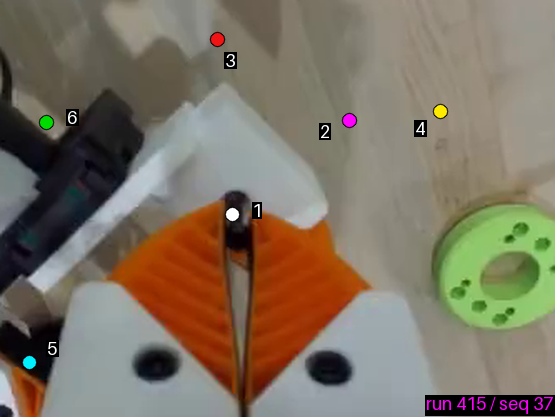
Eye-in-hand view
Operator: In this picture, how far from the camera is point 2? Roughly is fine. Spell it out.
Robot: thirty-eight centimetres
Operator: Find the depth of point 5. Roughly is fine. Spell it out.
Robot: twenty-four centimetres
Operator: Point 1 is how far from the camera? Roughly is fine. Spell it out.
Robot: nineteen centimetres
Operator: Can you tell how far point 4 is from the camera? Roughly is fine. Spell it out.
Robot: thirty-eight centimetres
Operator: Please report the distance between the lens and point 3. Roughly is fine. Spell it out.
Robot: thirty-five centimetres
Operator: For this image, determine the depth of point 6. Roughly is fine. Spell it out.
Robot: thirty-seven centimetres
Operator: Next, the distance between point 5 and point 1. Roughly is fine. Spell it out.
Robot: twelve centimetres
